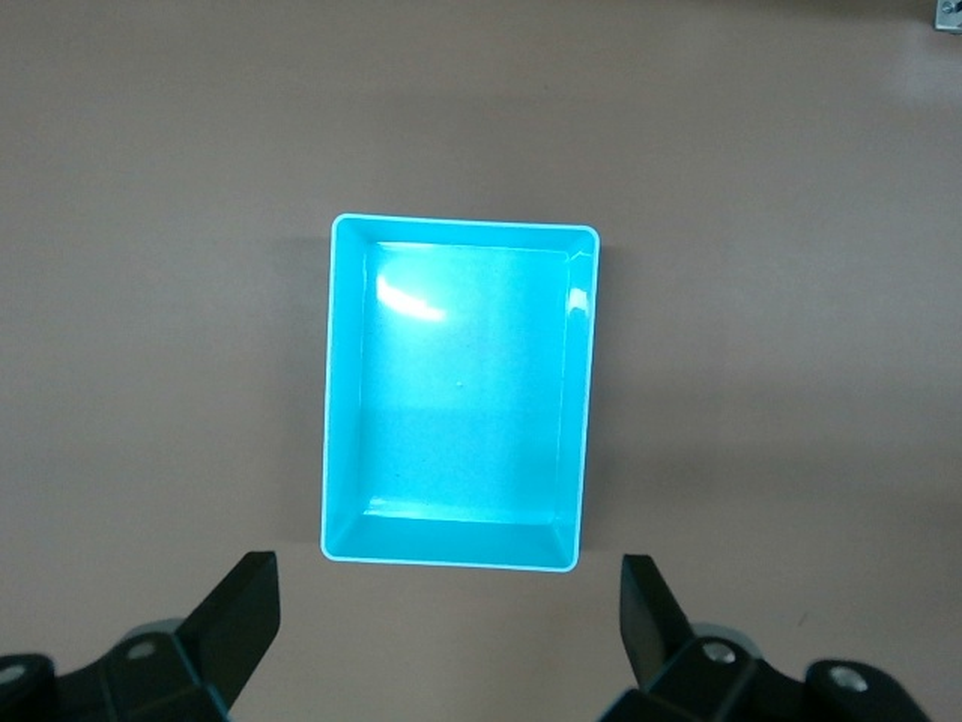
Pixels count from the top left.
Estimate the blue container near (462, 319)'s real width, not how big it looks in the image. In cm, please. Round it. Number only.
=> 25
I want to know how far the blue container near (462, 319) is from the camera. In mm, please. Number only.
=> 630
